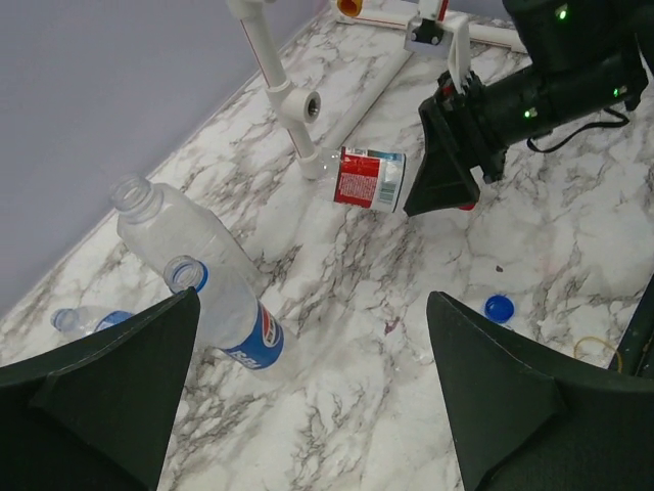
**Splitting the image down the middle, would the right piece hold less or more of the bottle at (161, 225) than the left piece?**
Less.

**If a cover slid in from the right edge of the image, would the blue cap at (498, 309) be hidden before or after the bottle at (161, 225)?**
Before.

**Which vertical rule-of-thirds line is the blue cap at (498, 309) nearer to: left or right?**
Right.

